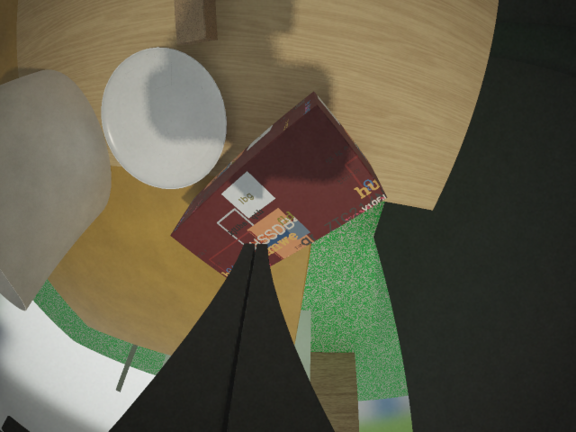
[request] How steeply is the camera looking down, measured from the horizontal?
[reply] ~53°.
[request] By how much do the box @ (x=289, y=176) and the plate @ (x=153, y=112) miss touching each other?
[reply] ~8 mm.
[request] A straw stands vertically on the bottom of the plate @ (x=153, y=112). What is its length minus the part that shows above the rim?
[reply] ~8 mm.
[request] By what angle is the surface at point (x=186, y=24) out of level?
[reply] ~0°.
